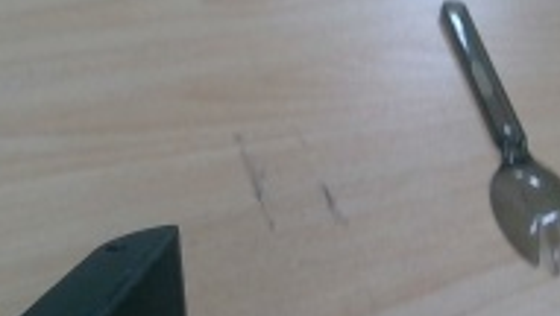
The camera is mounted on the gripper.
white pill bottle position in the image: No white pill bottle visible
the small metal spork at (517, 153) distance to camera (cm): 21.8
